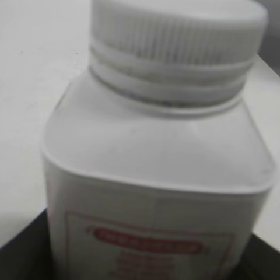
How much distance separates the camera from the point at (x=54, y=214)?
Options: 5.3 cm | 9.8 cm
9.8 cm
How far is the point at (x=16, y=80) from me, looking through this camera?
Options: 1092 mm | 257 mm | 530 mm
257 mm
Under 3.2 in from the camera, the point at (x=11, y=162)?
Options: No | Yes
No
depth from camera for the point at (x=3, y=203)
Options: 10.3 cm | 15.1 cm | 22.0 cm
15.1 cm
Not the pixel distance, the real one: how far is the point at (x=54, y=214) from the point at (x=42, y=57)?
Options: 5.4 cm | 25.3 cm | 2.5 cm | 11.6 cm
25.3 cm
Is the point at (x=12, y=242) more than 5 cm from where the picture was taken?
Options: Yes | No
Yes
